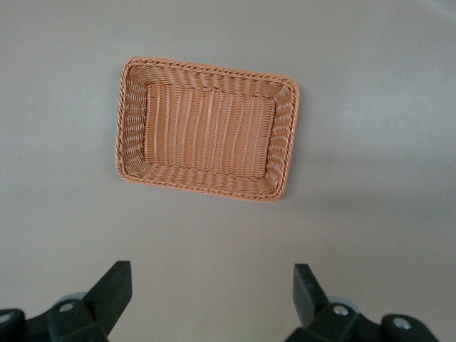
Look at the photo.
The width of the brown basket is 24.3 centimeters.
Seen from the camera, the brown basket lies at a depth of 59.5 centimeters.
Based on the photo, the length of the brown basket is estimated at 34.3 centimeters.
